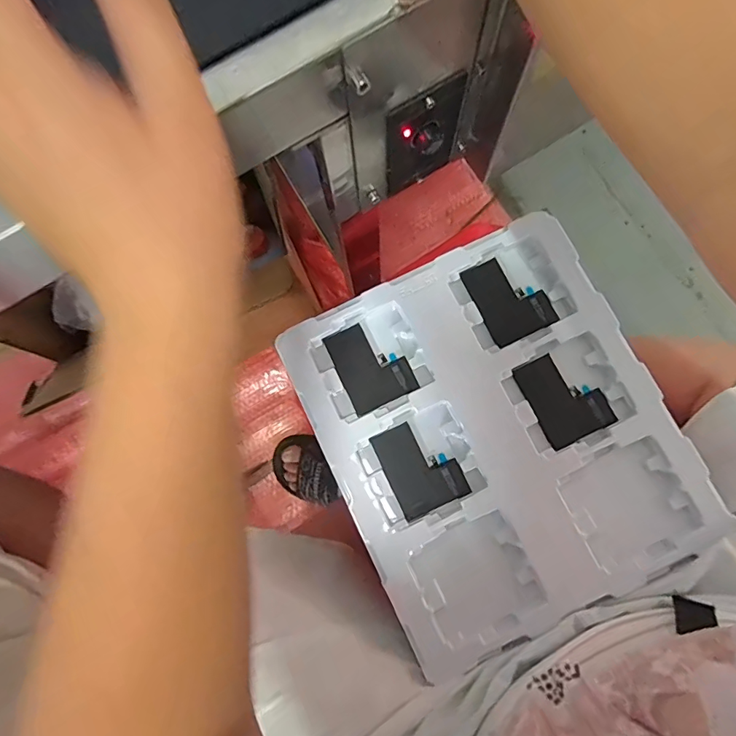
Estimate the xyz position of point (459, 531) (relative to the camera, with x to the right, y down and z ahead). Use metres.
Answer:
(0.077, 0.138, 0.395)

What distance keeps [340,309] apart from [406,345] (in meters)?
0.068

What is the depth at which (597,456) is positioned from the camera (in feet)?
1.313

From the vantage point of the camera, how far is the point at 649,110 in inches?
6.23

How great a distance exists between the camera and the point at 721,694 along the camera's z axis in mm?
187

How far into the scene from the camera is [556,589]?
37.5 centimetres

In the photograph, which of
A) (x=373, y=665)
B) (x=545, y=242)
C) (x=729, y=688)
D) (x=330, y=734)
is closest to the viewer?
(x=729, y=688)

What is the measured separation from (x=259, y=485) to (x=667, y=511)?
72.2 cm

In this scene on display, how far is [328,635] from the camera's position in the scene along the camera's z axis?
0.374 meters

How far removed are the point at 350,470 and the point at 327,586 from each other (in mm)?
116

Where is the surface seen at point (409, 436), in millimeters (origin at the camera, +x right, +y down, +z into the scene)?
(37, 60, 409)

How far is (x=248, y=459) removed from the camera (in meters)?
0.922

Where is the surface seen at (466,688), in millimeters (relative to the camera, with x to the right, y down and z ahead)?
(76, 248, 361)

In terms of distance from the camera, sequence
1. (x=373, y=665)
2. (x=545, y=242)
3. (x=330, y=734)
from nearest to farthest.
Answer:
(x=330, y=734), (x=373, y=665), (x=545, y=242)

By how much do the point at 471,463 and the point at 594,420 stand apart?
0.113 m

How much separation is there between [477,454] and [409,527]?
8.5 cm

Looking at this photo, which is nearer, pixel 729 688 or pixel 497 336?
pixel 729 688

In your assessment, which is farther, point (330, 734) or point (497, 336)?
point (497, 336)

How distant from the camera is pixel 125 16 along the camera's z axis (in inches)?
5.29

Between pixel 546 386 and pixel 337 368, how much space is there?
0.186 meters

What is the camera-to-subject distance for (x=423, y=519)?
0.396 meters

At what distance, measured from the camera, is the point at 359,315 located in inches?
16.75

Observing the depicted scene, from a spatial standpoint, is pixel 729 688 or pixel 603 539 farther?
pixel 603 539
